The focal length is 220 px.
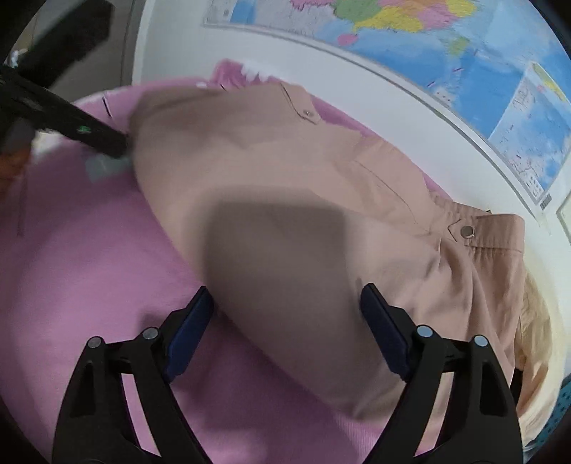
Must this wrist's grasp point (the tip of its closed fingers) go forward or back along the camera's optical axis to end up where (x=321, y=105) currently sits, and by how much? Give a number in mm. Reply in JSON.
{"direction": "forward", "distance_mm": 203}

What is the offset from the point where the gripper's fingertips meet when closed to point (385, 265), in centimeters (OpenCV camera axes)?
(6.6, -1.3, 0.8)

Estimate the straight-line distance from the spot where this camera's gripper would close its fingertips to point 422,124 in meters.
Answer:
0.300

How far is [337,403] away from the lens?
0.300 ft

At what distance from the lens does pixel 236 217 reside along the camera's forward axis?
0.117 m

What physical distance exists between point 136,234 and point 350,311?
5.50 inches

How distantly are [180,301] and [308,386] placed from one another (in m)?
0.086

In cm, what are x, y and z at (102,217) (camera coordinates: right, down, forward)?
(-13.4, -0.9, 11.8)

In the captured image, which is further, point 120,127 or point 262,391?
point 120,127

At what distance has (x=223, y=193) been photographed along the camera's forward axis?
0.122 metres

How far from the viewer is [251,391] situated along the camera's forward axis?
8.9 cm

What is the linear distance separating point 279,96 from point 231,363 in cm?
28.0

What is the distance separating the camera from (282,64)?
350mm

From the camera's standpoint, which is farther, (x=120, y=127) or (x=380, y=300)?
(x=120, y=127)

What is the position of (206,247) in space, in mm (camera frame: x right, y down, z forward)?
(-42, 9, 110)

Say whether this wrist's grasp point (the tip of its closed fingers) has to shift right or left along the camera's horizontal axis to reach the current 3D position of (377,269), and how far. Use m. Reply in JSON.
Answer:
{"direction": "right", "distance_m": 0.058}

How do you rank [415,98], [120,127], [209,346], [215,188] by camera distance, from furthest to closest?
[415,98] > [120,127] > [215,188] > [209,346]

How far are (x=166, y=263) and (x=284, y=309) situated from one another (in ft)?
0.254

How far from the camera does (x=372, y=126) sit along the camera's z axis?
30.5 cm

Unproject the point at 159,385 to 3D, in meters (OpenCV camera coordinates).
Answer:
(-0.035, 0.043, 0.042)

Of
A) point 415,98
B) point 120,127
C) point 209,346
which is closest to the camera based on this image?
point 209,346

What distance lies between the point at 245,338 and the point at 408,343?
0.083 metres

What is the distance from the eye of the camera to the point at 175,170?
12.3cm

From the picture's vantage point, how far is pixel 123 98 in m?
0.235

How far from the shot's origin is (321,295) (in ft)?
0.349

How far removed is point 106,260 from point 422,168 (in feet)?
1.253

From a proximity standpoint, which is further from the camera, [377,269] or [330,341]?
[377,269]
